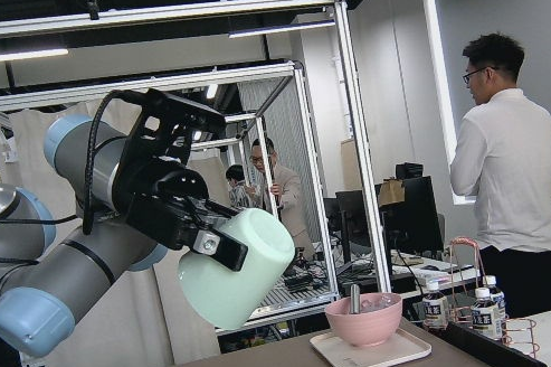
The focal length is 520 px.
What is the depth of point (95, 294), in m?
0.550
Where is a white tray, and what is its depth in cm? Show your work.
Pixel: (349, 359)
Edges: (322, 355), (430, 349)
Apparent size = √((430 − 322)² + (355 − 349)²) = 108 px
Physical size ≈ 26.3 cm
Depth = focal length × physical size / apparent size = 520 × 26.3 / 108 = 126.6 cm
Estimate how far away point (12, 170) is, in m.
2.026
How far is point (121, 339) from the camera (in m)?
1.902
